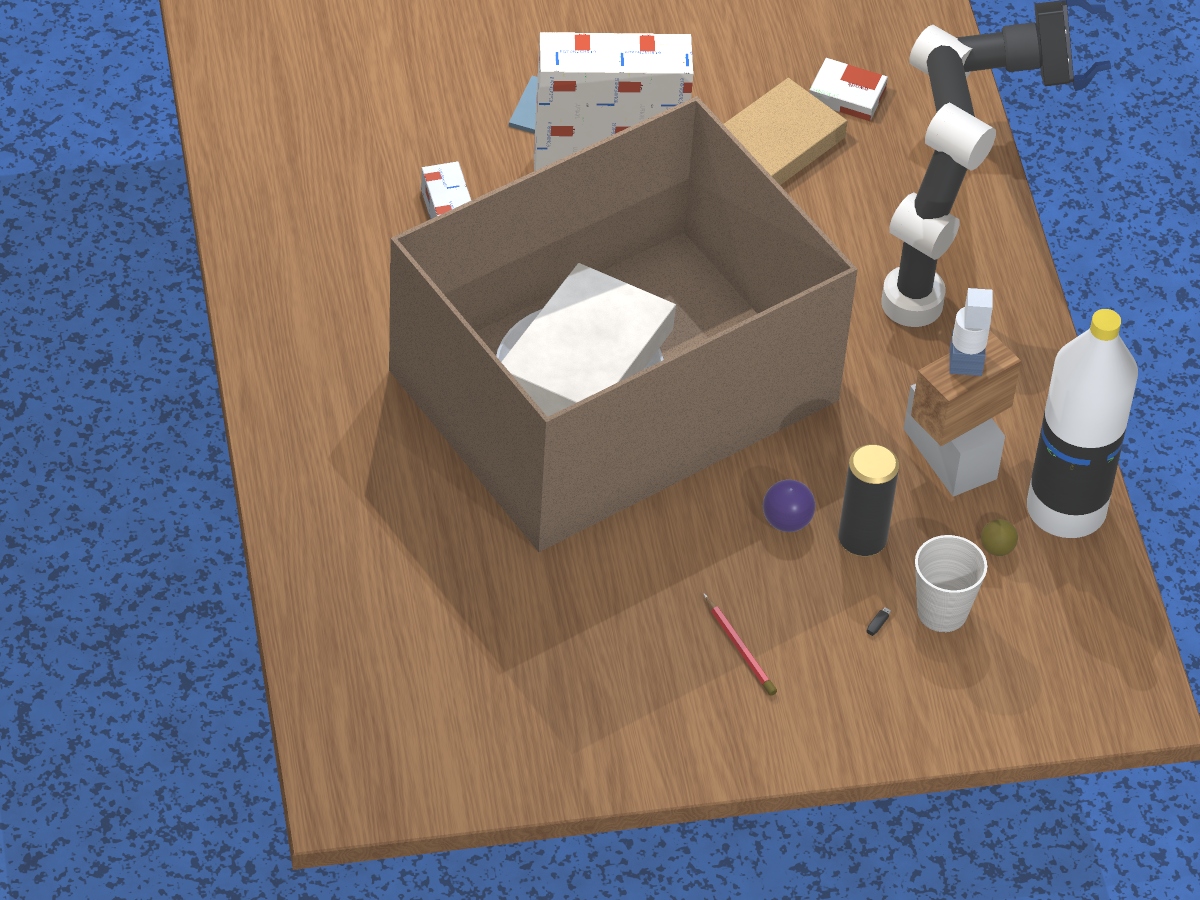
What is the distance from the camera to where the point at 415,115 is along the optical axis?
16.098ft

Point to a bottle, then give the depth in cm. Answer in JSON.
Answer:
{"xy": [1083, 430], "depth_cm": 441.5}

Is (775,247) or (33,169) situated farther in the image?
(33,169)

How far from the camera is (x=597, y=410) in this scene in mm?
4382

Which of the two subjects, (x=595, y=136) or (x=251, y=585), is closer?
(x=251, y=585)

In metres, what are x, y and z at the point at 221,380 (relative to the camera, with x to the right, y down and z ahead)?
(-0.418, -0.077, 4.640)

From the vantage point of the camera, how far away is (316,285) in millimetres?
4734

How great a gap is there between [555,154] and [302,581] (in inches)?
24.74

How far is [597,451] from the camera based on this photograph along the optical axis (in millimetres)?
4438

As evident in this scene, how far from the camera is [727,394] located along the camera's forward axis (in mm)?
4513

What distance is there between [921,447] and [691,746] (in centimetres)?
47.7

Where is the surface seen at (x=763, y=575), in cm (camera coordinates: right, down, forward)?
(17.5, 13.4, 450.4)

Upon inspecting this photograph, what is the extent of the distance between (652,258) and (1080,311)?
1149 mm

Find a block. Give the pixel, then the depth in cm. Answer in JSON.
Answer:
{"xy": [964, 395], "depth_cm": 448.5}

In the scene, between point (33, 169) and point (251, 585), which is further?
point (33, 169)

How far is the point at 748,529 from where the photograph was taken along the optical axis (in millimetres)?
4543

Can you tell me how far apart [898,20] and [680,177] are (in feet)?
1.52

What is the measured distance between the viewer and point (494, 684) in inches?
173.13

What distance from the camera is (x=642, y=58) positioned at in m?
4.70
